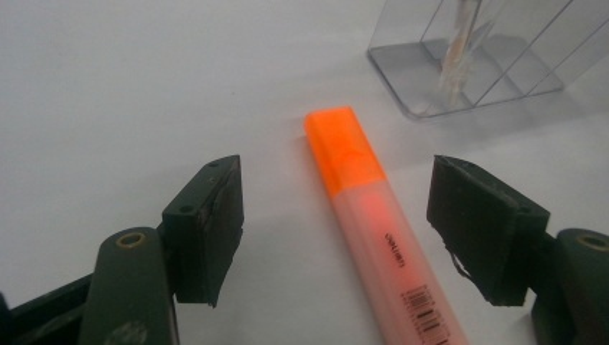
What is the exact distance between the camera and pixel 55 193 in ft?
0.390

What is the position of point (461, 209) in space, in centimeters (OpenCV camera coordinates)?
(4.2, 1.0, 8.4)

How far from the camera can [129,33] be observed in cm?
17.0

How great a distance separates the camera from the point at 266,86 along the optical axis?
0.165 meters

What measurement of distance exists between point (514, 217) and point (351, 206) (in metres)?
0.061

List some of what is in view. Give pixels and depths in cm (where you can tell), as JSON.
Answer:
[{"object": "orange marker", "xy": [366, 216], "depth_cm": 11.8}, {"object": "clear organizer", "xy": [480, 65]}]

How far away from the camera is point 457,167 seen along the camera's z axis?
0.087m

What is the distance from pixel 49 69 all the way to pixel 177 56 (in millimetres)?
59

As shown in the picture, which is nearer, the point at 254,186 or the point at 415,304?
the point at 415,304

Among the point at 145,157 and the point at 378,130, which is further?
the point at 378,130

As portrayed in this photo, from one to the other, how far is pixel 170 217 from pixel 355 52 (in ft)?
0.532

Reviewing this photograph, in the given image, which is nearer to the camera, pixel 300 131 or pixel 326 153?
pixel 326 153

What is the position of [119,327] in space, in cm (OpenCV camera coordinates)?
(-2.7, 2.2, 4.5)

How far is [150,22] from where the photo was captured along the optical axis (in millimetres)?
177

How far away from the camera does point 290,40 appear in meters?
0.187

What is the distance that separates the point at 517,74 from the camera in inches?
6.35

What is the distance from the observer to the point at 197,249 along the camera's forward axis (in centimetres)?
6.7

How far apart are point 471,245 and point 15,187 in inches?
6.23
